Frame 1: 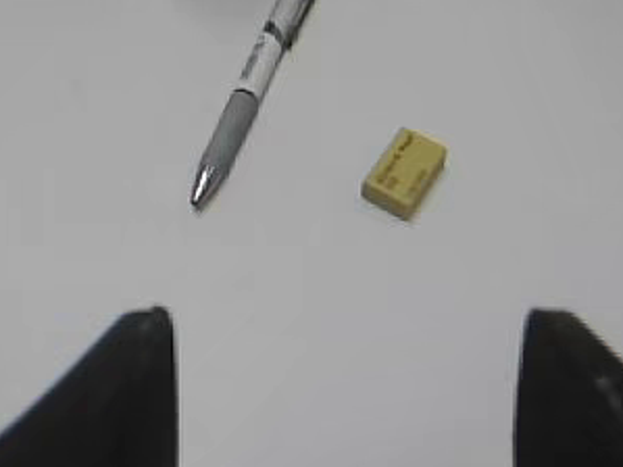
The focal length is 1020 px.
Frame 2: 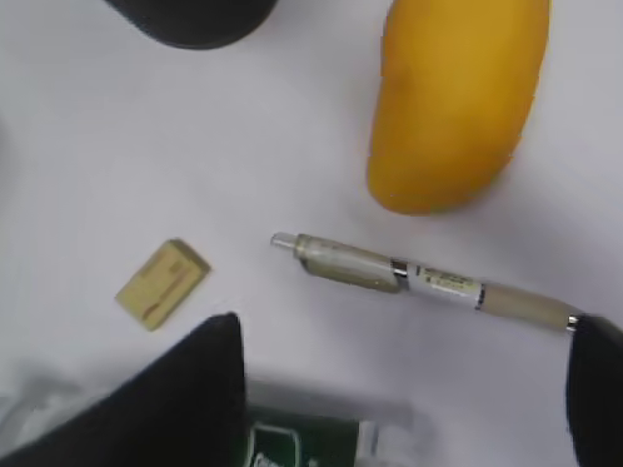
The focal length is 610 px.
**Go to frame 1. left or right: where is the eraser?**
right

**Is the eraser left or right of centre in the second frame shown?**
left

